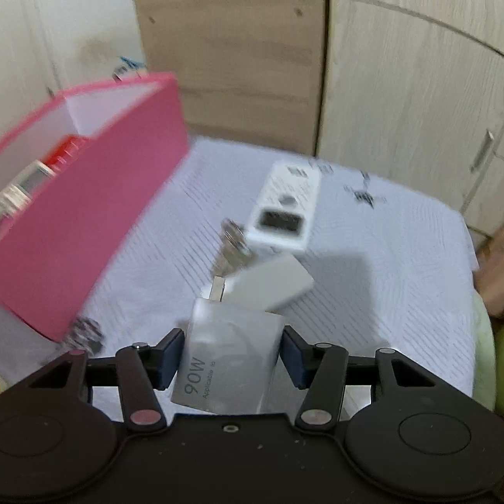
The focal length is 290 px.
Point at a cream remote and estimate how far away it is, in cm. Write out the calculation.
Location: (282, 214)
Edges: (256, 201), (314, 212)
Apparent size = √((314 − 256)² + (212 − 201)²) = 59 px
Real size ≈ 5.6 cm
Distance from the camera = focal length × real size / apparent size = 290 × 5.6 / 59 = 27.5 cm
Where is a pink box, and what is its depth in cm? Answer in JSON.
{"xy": [43, 263], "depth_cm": 17.9}
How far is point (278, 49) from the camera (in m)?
0.46
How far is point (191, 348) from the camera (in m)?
0.13
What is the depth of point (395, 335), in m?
0.20
